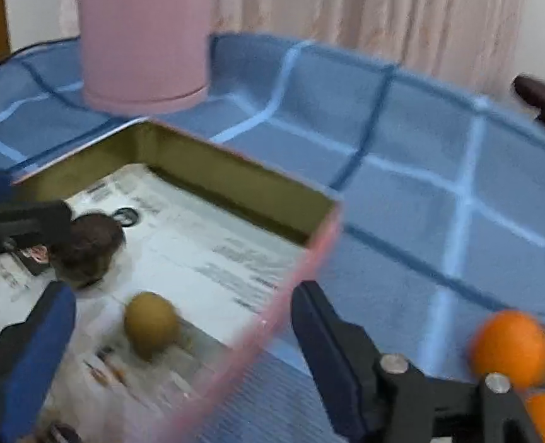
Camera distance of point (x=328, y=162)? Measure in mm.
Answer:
The depth is 327 millimetres.
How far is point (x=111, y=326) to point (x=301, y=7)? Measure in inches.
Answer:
I'd say 47.3 inches.
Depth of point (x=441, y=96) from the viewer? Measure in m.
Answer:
Maybe 0.352 metres.
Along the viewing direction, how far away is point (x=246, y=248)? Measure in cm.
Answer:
23.1 centimetres.
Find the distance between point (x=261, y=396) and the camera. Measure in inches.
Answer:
6.5 inches, roughly.
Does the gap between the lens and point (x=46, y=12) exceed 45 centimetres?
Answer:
yes
